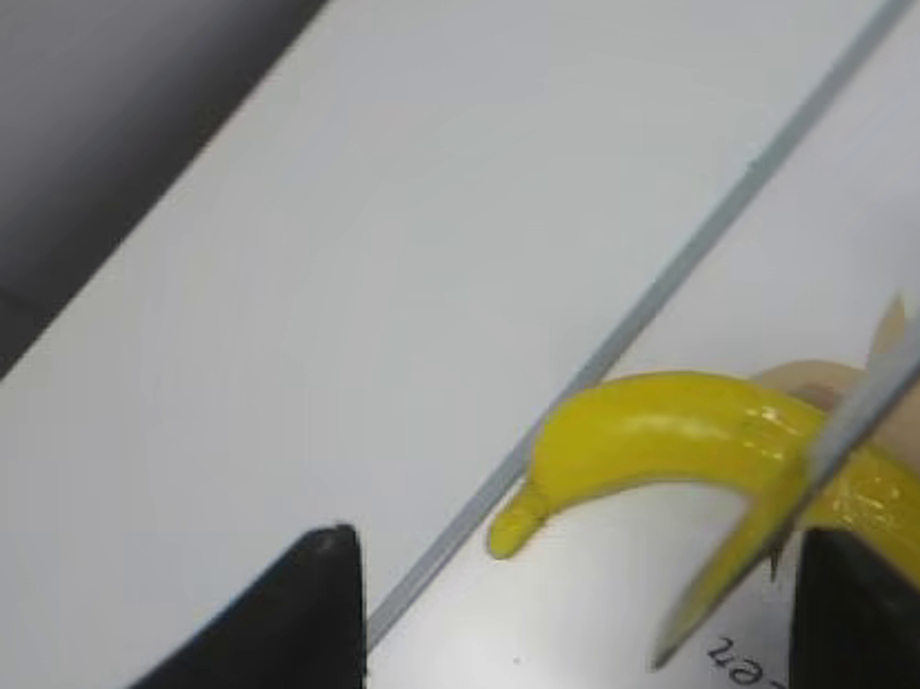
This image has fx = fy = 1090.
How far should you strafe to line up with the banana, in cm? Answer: right 3.0
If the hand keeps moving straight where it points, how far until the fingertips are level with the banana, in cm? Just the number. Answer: 20.3
